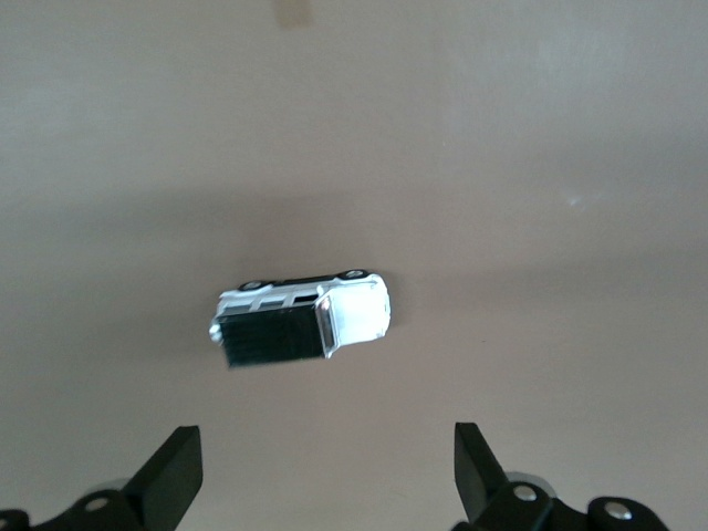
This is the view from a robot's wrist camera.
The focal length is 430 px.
The approach-axis offset between the TCP and the toy is 12 cm.
To center on the toy, the arm must translate left.
